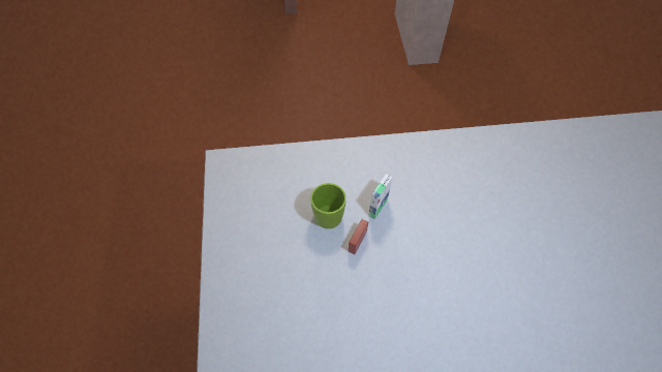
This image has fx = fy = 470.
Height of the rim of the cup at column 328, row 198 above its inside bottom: 3.0 inches
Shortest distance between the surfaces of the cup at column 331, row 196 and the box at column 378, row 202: 2.0 inches
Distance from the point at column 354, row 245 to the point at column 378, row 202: 3.9 inches
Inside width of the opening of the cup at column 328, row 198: 2.5 inches
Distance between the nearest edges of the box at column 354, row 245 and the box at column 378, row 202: 1.3 inches
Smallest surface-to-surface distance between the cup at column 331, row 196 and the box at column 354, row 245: 1.5 inches
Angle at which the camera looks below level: 58°
